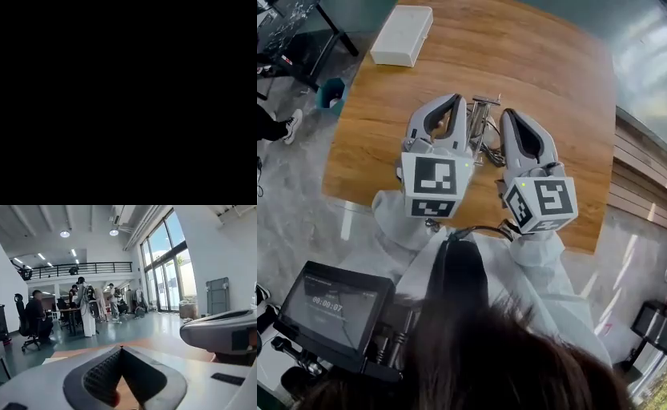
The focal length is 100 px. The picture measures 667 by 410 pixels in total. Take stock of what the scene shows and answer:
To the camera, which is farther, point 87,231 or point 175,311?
point 87,231

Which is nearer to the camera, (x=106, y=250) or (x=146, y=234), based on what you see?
(x=146, y=234)

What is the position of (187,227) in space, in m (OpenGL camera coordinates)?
(2.049, 2.609, -2.563)

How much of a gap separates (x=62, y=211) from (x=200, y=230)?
6.735m

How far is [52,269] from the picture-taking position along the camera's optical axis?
532.1 centimetres

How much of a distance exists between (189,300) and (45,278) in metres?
7.699

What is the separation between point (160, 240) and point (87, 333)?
525.7 centimetres

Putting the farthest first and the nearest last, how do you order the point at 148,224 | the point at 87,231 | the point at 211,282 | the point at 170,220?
1. the point at 87,231
2. the point at 148,224
3. the point at 170,220
4. the point at 211,282

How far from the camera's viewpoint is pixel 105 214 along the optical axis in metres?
4.348

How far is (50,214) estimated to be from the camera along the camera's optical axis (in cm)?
335.6

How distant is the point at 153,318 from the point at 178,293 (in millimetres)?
1525

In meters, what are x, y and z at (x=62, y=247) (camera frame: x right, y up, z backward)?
(-4.329, 3.884, -5.149)

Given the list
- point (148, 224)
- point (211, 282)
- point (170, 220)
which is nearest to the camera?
point (211, 282)

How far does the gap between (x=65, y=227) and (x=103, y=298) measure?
18.731 ft

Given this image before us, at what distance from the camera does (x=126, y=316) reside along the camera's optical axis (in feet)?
17.160

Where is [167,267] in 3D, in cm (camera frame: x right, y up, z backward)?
(190.7, 188.8, -447.5)

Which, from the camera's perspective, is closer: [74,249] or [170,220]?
[170,220]

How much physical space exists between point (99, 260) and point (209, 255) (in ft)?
19.823

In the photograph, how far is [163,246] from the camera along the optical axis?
4355 millimetres

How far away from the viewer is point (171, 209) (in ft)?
10.391

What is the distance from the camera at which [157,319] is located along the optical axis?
3.945 meters

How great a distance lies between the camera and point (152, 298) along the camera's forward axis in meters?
6.128

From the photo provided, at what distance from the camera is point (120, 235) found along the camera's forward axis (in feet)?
20.467
